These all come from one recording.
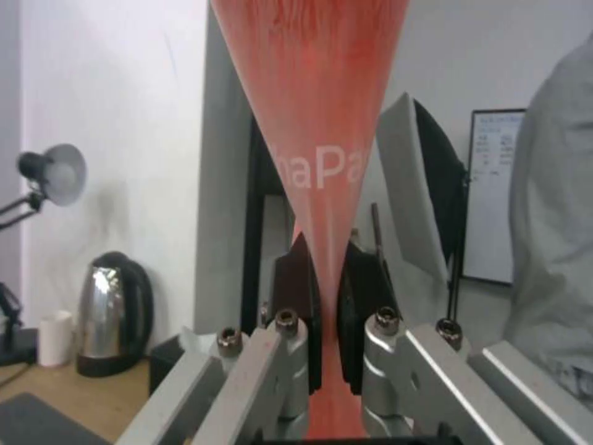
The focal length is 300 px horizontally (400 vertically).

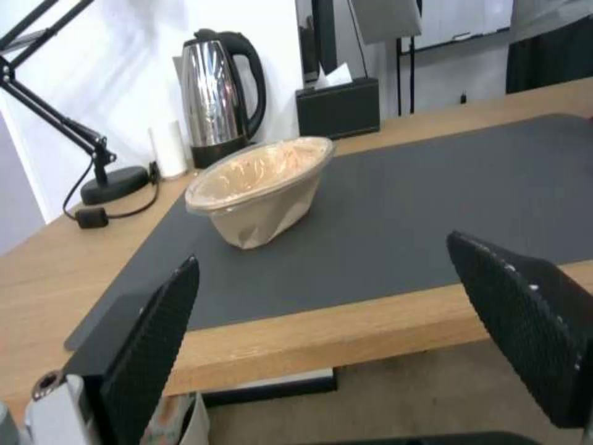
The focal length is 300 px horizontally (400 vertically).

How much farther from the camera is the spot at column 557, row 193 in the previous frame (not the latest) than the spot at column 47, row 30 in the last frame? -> 0.088 metres
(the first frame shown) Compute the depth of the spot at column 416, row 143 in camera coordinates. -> 1.371 metres
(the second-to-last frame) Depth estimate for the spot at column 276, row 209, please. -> 1.072 metres
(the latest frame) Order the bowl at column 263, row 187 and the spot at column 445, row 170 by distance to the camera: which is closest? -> The bowl at column 263, row 187
